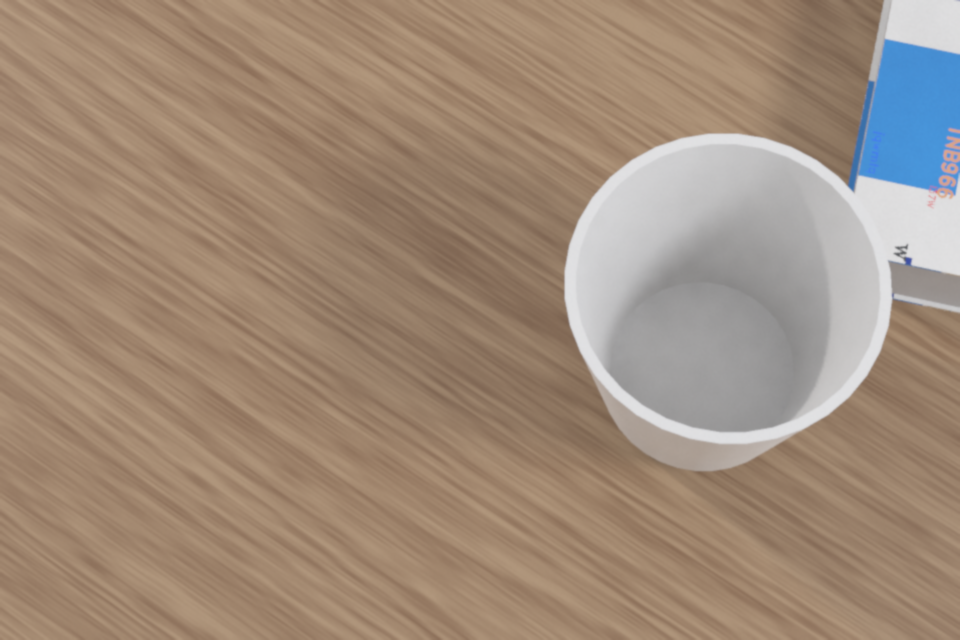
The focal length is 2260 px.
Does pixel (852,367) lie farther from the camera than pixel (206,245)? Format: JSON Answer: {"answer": false}
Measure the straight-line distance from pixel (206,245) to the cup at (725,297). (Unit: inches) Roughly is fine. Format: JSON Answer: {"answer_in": 6}
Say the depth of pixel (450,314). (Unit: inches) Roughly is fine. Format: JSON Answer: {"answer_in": 27}
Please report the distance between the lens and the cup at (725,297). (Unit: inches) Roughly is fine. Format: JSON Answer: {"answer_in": 27}
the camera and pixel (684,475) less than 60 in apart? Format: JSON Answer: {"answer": true}
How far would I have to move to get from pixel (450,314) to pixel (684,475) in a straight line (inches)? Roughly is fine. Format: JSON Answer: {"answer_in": 3}
